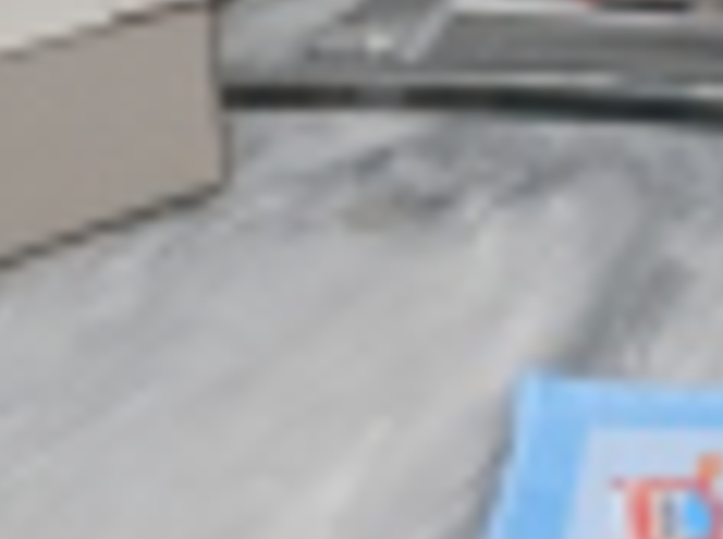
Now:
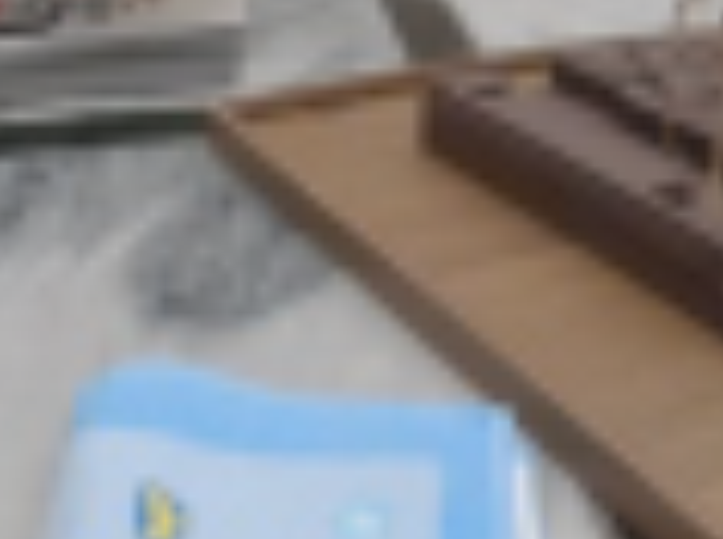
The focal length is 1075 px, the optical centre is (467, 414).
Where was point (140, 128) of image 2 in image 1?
out of view
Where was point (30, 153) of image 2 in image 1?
out of view
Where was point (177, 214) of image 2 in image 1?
out of view
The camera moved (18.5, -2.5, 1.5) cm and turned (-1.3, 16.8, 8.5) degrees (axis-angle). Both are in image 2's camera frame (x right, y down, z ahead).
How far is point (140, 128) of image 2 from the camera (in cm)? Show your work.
Same point in image 1: out of view, so can't triangulate
Estimated depth ~ 52.7 cm
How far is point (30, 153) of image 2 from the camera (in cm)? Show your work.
Same point in image 1: out of view, so can't triangulate
Estimated depth ~ 49.9 cm
